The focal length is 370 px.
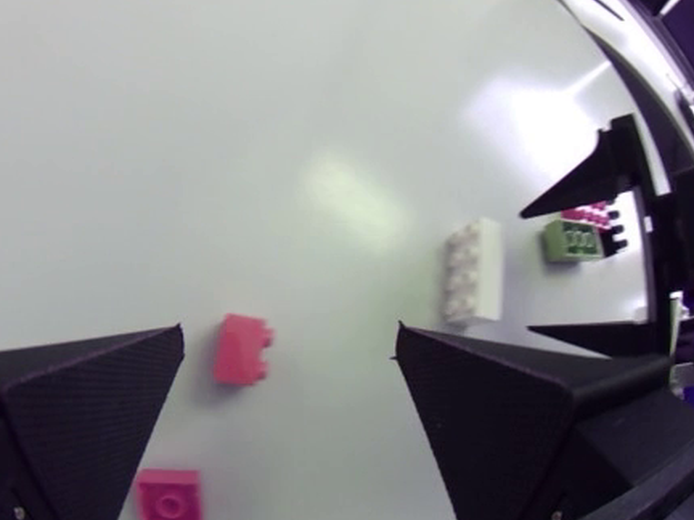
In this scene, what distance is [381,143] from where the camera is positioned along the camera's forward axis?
9.67 inches

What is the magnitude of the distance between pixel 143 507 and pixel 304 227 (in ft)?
0.588

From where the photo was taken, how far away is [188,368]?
0.170 metres

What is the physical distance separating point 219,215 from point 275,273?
4.6cm

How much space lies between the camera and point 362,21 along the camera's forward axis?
27.8 cm

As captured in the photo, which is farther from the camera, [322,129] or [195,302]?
[322,129]

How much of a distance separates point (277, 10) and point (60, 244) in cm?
24.9

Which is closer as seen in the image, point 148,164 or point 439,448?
point 439,448

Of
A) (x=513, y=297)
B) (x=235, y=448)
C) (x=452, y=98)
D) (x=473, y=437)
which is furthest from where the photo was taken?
(x=452, y=98)

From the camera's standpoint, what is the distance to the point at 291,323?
195mm

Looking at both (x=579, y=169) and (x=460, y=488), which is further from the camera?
(x=579, y=169)

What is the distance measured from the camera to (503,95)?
0.317 m

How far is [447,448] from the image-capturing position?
0.268 ft

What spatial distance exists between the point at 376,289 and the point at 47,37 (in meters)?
0.323

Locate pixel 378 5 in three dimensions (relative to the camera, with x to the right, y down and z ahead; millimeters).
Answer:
(41, -246, 295)

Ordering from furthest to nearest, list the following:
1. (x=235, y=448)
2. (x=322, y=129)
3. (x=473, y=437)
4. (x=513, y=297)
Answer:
(x=513, y=297), (x=322, y=129), (x=235, y=448), (x=473, y=437)

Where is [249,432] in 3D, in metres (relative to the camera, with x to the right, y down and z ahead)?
(-0.048, 0.092, 0.173)

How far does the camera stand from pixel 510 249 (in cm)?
26.4

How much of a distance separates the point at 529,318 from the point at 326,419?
17.0 centimetres

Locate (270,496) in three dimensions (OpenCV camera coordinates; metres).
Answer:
(-0.036, 0.131, 0.167)

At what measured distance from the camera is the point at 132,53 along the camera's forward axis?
20.0cm

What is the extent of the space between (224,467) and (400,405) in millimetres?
106

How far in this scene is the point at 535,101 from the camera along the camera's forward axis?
0.338 m
